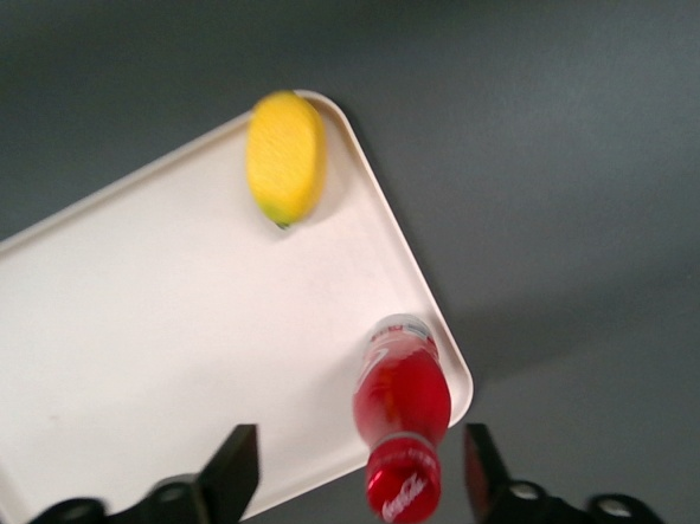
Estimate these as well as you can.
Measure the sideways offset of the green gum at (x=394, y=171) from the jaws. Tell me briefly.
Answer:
No green gum in view, so I can't say.
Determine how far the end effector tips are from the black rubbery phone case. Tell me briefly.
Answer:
The camera can't see the black rubbery phone case from here.
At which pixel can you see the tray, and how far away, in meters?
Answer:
(x=153, y=356), 0.346 metres
